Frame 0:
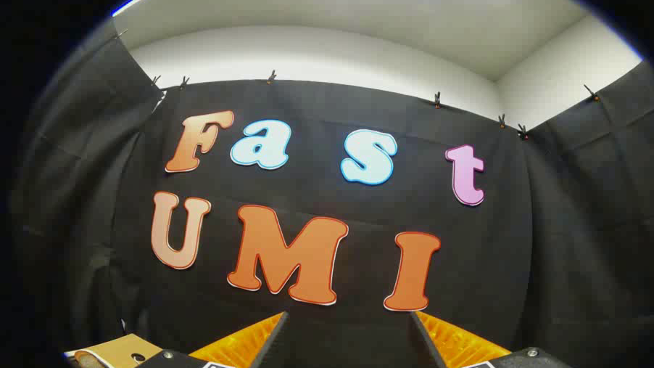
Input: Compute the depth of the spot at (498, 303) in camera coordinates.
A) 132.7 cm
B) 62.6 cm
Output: B) 62.6 cm
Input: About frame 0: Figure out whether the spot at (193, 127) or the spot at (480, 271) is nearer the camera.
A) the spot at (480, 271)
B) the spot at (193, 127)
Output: A) the spot at (480, 271)
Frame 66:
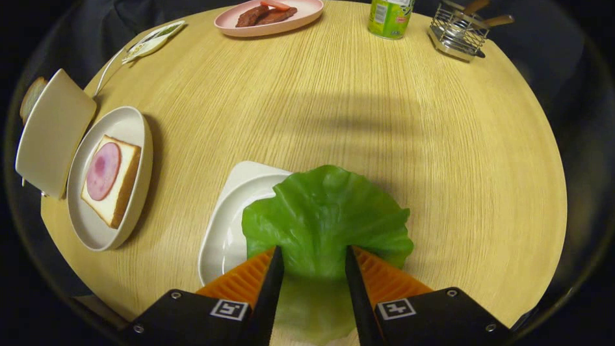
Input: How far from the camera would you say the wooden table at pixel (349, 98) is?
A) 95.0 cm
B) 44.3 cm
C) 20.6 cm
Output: C) 20.6 cm
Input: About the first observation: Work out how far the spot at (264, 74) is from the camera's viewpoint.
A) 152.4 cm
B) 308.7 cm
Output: A) 152.4 cm
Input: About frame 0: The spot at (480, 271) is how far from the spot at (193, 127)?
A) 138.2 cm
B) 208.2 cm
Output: A) 138.2 cm
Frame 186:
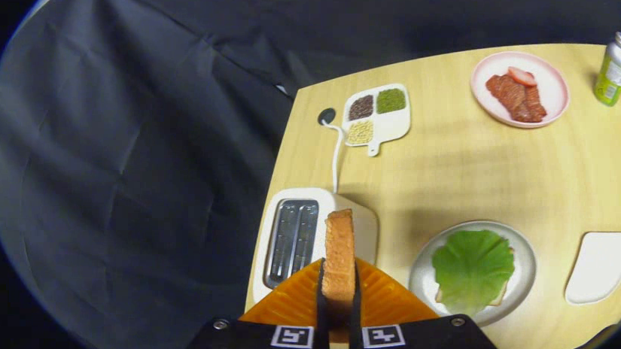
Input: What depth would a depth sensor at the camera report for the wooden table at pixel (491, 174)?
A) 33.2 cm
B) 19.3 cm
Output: A) 33.2 cm
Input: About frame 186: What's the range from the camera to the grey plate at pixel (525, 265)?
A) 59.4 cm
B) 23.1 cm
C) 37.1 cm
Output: B) 23.1 cm
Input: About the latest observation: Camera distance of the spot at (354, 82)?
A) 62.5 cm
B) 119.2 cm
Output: A) 62.5 cm
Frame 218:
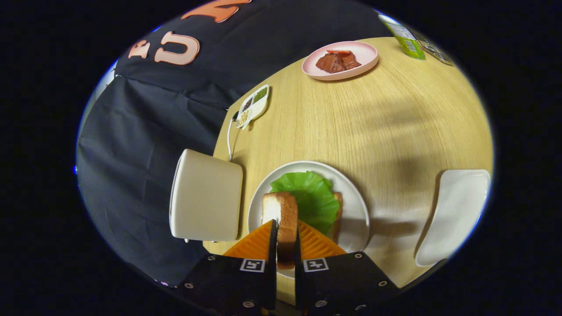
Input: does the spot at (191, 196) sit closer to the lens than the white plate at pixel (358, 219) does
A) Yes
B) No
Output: B) No
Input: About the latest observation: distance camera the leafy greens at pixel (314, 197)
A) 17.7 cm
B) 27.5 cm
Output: A) 17.7 cm
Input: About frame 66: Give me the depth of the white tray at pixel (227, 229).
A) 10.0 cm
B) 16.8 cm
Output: B) 16.8 cm
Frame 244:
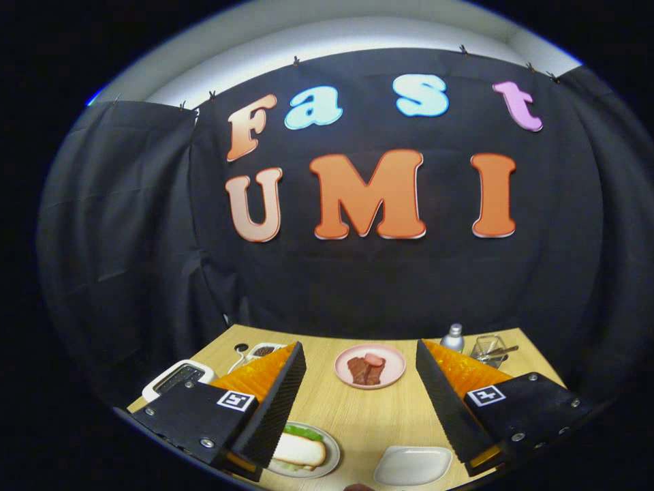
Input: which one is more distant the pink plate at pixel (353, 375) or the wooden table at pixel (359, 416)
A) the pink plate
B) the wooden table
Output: A) the pink plate
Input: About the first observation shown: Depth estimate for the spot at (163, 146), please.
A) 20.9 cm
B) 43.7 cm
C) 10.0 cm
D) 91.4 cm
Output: D) 91.4 cm
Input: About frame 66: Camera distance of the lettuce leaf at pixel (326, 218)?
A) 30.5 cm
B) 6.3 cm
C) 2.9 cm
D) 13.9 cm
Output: D) 13.9 cm
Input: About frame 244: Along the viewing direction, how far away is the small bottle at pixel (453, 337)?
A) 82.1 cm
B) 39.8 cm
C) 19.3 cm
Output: B) 39.8 cm
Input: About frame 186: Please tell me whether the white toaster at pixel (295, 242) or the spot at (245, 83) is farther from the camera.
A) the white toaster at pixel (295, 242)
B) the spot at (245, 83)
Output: B) the spot at (245, 83)
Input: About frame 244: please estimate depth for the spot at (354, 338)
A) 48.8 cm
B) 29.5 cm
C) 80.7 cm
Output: C) 80.7 cm
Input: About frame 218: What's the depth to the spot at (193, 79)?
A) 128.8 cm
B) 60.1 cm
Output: B) 60.1 cm
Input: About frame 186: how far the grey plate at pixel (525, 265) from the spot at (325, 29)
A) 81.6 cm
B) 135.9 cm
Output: A) 81.6 cm
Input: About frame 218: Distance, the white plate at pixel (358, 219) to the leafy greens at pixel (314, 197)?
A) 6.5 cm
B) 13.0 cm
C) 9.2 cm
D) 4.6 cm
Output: A) 6.5 cm
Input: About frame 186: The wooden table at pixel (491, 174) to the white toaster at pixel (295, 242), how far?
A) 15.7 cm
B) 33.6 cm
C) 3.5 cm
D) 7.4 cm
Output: B) 33.6 cm
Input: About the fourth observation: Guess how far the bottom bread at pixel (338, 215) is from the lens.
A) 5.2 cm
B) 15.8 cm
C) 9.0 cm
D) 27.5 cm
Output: B) 15.8 cm
